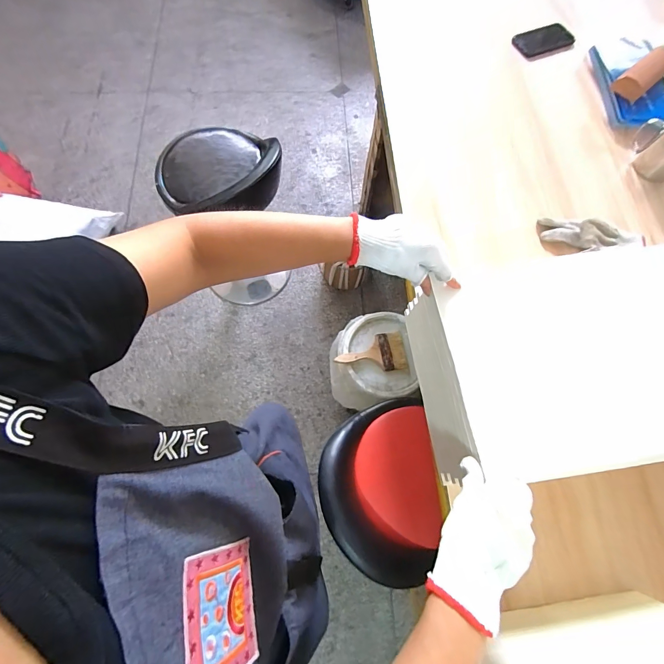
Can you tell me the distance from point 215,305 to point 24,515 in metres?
1.336

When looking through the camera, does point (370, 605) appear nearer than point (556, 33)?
No

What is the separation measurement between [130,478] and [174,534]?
0.053 m

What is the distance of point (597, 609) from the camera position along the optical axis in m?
0.452

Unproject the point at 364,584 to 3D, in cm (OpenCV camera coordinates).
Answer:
(10.5, 83.0, 113.7)

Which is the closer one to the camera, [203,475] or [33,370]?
[33,370]

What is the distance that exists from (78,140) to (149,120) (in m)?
0.361

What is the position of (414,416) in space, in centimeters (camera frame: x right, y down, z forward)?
(19.8, 20.1, 82.9)

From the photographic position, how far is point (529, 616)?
1.511 ft

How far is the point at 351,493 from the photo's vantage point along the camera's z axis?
751 mm

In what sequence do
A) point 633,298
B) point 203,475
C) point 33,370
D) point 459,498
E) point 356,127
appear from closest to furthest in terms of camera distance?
1. point 33,370
2. point 203,475
3. point 459,498
4. point 633,298
5. point 356,127

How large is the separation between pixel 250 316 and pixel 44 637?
4.316 feet

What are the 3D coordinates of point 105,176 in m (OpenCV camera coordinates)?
(-1.041, -0.715, 1.590)

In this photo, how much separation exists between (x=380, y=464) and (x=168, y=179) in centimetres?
96.9

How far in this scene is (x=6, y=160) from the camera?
1.397 m

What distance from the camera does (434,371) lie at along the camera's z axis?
547mm

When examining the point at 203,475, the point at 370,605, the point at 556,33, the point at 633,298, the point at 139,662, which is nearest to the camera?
the point at 139,662

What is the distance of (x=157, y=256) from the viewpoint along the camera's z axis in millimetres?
318

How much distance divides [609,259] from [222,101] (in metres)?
1.977

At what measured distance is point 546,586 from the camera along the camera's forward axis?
0.485 metres

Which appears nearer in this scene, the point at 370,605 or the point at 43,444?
the point at 43,444

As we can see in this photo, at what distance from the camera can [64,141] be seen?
1719mm

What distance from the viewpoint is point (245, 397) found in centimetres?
135.3
